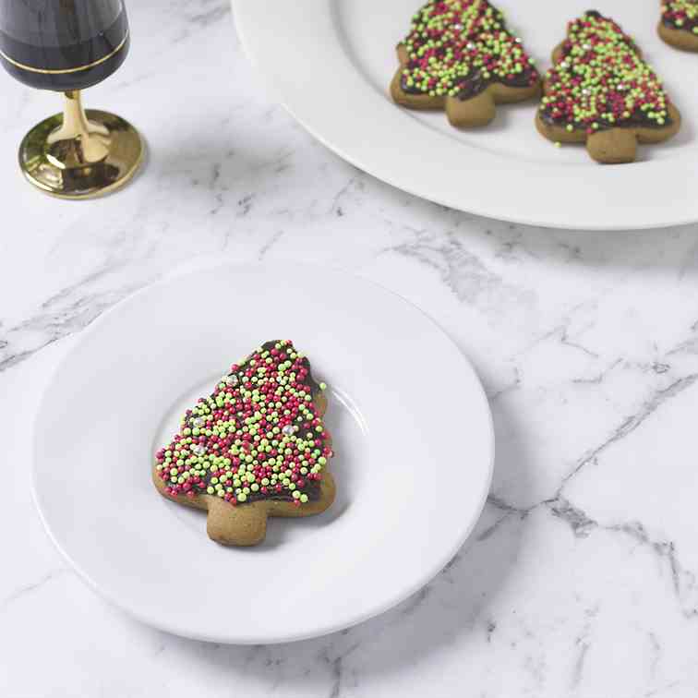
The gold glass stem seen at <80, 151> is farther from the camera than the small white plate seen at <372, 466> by 119 mm.
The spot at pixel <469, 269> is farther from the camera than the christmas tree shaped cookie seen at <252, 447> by 108 mm.
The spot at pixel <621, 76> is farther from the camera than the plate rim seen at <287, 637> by 198 mm.
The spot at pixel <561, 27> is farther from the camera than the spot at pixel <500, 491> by 171 mm.
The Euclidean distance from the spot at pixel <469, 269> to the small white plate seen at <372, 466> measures 141 mm.
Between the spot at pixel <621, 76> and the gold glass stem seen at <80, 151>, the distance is 274 mm.
